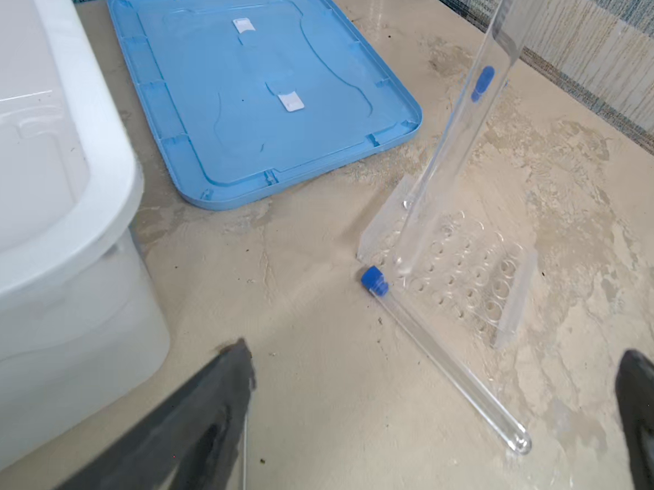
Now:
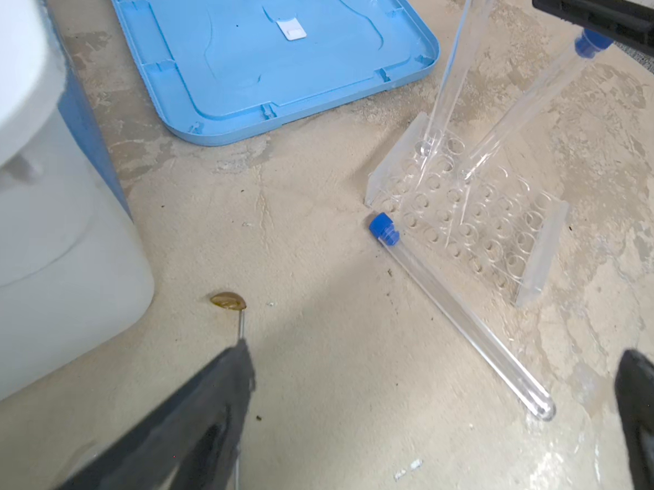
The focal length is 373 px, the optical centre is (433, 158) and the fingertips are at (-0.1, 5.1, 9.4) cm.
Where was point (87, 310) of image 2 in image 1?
[118, 363]
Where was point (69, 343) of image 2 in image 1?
[98, 395]
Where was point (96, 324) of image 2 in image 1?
[122, 378]
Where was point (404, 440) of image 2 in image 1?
[394, 478]
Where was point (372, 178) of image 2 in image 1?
[364, 234]
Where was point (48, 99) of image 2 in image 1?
[135, 198]
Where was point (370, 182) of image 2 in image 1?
[362, 238]
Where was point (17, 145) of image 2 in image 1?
[117, 235]
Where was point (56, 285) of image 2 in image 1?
[103, 340]
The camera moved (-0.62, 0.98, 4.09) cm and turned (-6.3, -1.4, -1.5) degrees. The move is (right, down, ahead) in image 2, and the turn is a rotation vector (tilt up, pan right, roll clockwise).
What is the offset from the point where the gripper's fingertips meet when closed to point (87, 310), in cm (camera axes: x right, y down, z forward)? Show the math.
Same point in image 1: (118, 363)
Lens distortion: small
Without the rotation = (118, 363) rotated by (6.3, 1.4, 1.5) degrees = (144, 302)
Shift in x = 144 - 87 = 57 px
Pixels from centre = 144 - 433 = -289 px
Depth = (focal length × move right - pixels from centre × move ahead) / shift = (373 × (-0.62) - (-289) × 4.09) / 57 = (-231.26 - (-1182.01)) / 57 = 950.75 / 57 = 16.7 cm
Right of the camera ≈ -15.5 cm
Down from the camera ≈ 6.4 cm
From the fingertips = (right, down, depth) - fingertips = (-15.5, 6.4, 16.7) - (-0.1, 5.1, 9.4) = (-15.4, 1.3, 7.3) cm
Between the fingers? no
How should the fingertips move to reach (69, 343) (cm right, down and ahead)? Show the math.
Same point in image 1: (98, 395)
Lens distortion: small
Without the rotation = (98, 395) rotated by (6.3, 1.4, 1.5) degrees = (128, 329)
Shift in x = 128 - 69 = 59 px
Pixels from centre = 128 - 433 = -305 px
Depth = (focal length × move right - pixels from centre × move ahead) / shift = (373 × (-0.62) - (-305) × 4.09) / 59 = (-231.26 - (-1247.45)) / 59 = 1016.19 / 59 = 17.2 cm
Right of the camera ≈ -16.8 cm
Down from the camera ≈ 8.1 cm
From the fingertips = (right, down, depth) - fingertips = (-16.8, 8.1, 17.2) - (-0.1, 5.1, 9.4) = (-16.7, 3.0, 7.8) cm
Between the fingers? no
